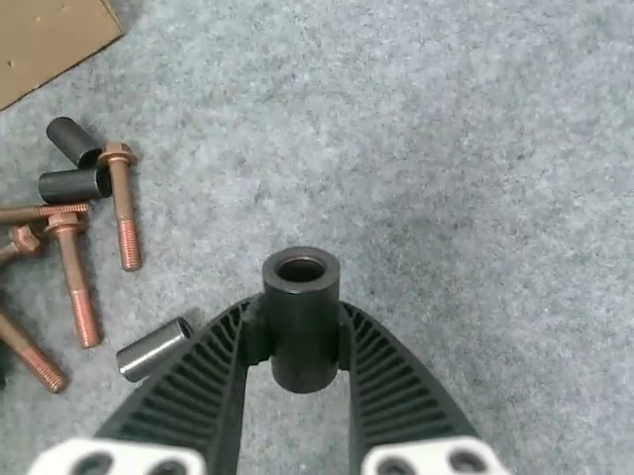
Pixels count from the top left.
Tell me how far into the scene the loose sleeve at pixel (153, 349) sits, measured from the camera. (in cm) Number only.
Answer: 21.4
The surface at (139, 107) — depth, in cm? Number only.
Answer: 28.1
What's the range from the camera to the surface at (139, 426), in cm? Number only.
Answer: 8.1
What is the distance between the camera and the surface at (236, 378), in cm? Number only.
Answer: 10.0
Camera-wise, the surface at (327, 84) or the surface at (46, 320), which is closer?
Answer: surface at (46, 320)
Need depth of the surface at (564, 327) from the camera. (in cm) Number only.
Answer: 21.7
I'd like the distance from the camera to the surface at (344, 442). (in cm) Number only.
Answer: 20.8
In three-dimensional space, how far apart are the loose sleeve at pixel (153, 349) and the surface at (236, 378), in cm? Number only.
Answer: 13.2
